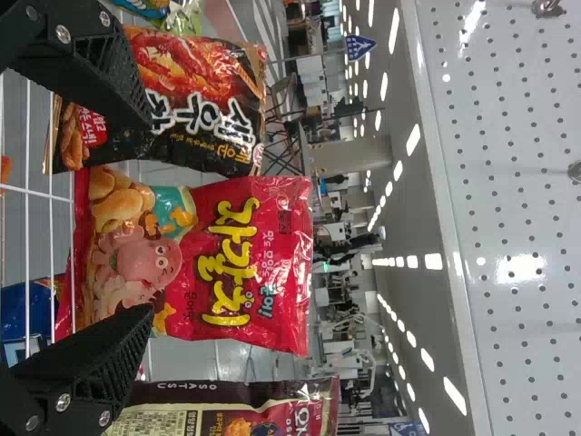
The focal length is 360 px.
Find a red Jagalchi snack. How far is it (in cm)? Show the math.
Pixel: (219, 253)
Edges: (75, 254), (310, 266)
Size in pixels = √((310 - 75)² + (266 - 254)²) = 235 px
True size ≈ 22.1 cm
Depth = focal length × true size / size in pixels = 360 × 22.1 / 235 = 33.9 cm
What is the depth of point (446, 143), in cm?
36.0
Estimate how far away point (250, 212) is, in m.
0.337
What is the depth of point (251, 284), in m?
0.326
